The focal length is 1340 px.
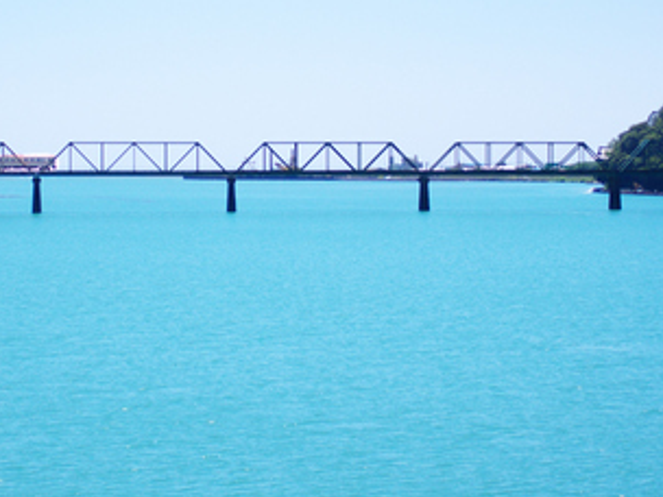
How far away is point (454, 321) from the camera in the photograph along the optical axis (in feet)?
220

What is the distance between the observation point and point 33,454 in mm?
33915

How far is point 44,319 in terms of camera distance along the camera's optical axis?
6706cm

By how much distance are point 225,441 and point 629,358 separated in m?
23.2

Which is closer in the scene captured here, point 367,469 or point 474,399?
point 367,469

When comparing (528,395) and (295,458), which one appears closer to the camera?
(295,458)

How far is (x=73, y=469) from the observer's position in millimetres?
32236

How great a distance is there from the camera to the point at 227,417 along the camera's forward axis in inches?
1556

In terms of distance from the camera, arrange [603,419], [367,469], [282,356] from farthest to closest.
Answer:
[282,356], [603,419], [367,469]

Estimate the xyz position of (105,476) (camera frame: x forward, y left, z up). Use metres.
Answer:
(31.65, 5.32, -5.36)

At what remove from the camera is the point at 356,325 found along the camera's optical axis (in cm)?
6466

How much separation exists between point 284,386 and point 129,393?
525cm

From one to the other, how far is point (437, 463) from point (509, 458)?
79.9 inches

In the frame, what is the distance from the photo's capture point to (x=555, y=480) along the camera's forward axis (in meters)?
32.0

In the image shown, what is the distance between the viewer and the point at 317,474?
31933 mm

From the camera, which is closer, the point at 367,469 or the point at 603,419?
the point at 367,469

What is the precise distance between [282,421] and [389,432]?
323cm

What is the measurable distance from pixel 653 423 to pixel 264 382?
13437 mm

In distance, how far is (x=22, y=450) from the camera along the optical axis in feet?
113

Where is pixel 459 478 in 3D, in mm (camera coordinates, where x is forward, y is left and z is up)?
(32043, -2940, -5347)

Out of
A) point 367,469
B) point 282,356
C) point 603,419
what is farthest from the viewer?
point 282,356

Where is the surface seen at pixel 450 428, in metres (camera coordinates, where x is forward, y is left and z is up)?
(38.38, -3.29, -5.02)

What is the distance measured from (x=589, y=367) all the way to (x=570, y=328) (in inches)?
530
